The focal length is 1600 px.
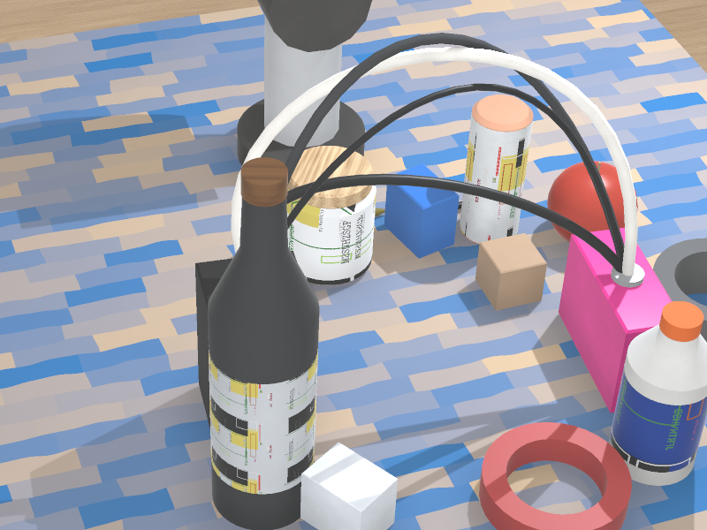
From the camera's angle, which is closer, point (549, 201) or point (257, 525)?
point (257, 525)

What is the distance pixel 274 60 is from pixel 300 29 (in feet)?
0.204

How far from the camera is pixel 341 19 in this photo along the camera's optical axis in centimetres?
139.5

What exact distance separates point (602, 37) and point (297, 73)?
435mm

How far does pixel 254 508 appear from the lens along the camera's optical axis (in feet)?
3.821

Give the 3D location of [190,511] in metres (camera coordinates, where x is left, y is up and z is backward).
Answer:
(0.121, -0.183, -1.191)

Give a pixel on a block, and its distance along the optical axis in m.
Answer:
(347, 493), 1.146 m

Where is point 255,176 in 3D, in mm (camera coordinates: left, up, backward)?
(62, 56, -1012)

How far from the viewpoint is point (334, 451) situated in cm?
117.6

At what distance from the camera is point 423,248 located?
1.422 metres

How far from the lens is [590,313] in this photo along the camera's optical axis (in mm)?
1300

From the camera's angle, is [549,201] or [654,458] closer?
[654,458]

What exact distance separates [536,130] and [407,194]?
238mm

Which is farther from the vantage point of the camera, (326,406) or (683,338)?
(326,406)

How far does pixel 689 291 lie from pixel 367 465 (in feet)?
1.277

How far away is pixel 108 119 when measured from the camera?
1573mm

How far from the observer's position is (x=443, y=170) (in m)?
1.532

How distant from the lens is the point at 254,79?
5.376 ft
